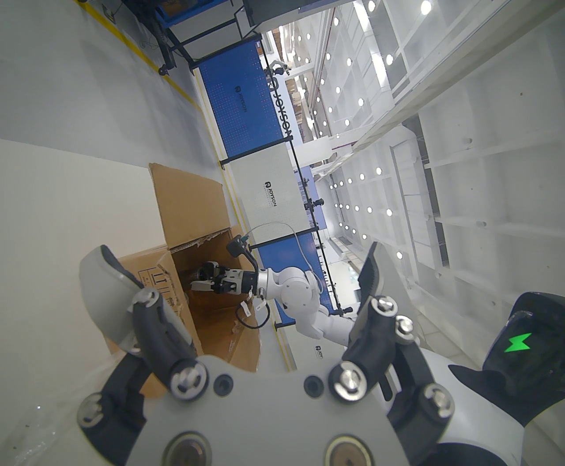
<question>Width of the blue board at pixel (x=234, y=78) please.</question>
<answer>0.9 m</answer>
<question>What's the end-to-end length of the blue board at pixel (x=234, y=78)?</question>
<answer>1.5 m</answer>
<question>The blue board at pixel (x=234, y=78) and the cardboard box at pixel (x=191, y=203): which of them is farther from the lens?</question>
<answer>the blue board</answer>
